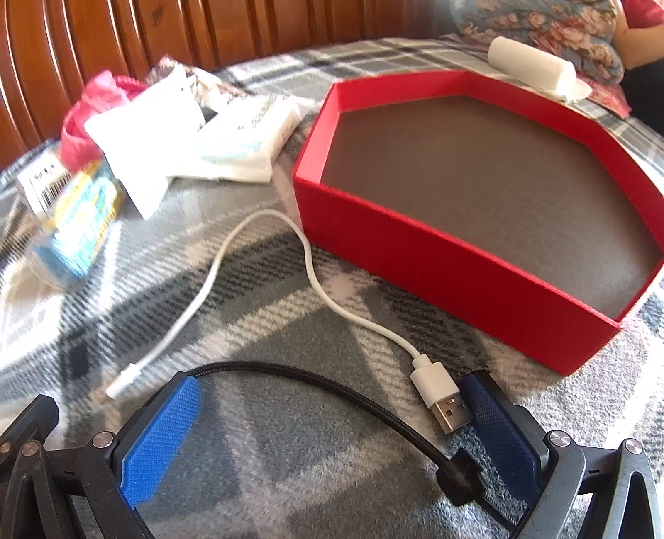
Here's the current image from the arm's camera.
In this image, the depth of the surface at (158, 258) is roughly 140 millimeters.
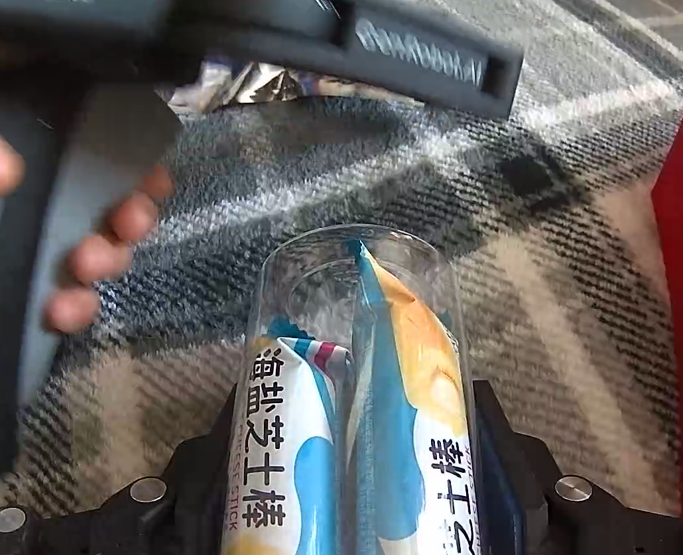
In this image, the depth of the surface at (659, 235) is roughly 141 millimeters.
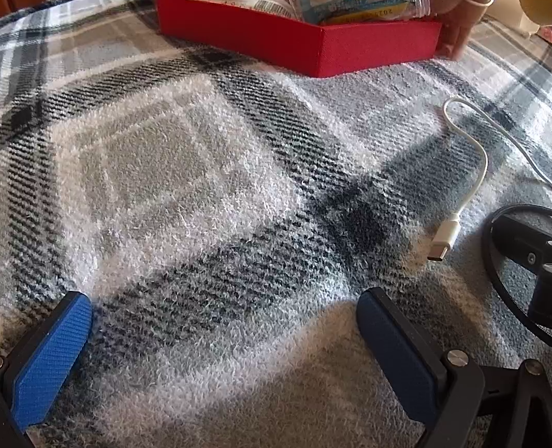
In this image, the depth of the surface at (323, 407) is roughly 97 millimeters.
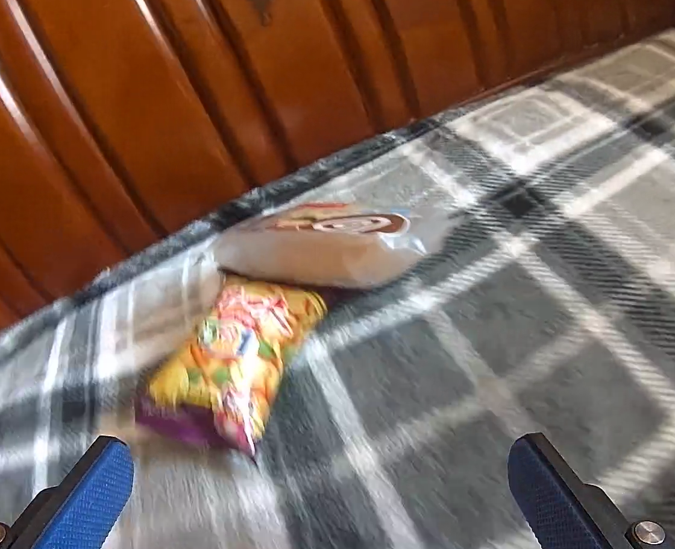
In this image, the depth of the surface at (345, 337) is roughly 227 millimeters.
